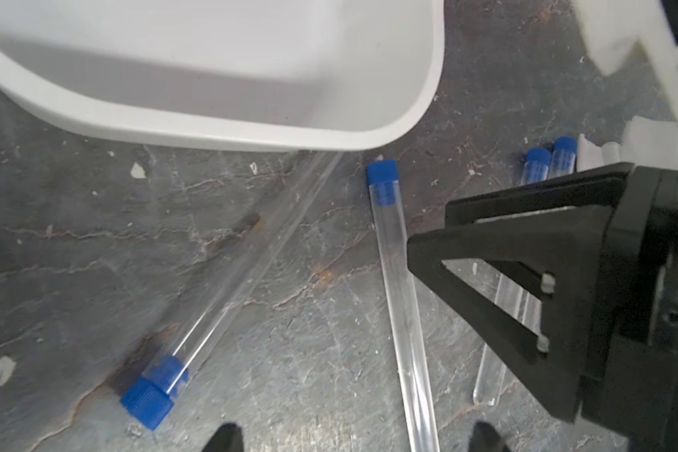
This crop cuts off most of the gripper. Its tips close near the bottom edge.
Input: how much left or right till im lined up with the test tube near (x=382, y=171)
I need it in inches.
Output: From here, 0.7 inches to the right.
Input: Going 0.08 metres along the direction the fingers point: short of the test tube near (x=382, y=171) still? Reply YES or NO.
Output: YES
